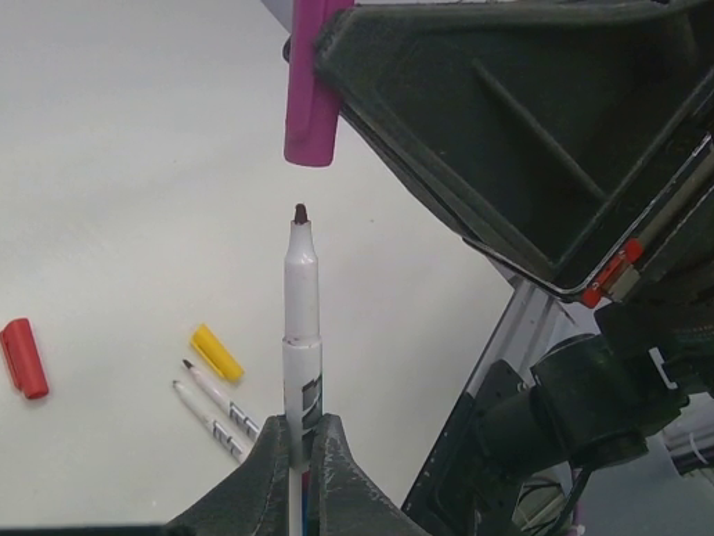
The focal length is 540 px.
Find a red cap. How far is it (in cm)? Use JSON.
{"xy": [17, 338], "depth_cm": 26.8}
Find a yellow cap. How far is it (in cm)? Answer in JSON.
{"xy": [205, 342], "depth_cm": 33.7}
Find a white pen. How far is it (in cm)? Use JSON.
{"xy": [223, 400], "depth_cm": 32.8}
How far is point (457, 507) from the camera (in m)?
0.40
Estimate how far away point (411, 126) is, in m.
0.12
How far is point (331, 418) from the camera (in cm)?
14.4
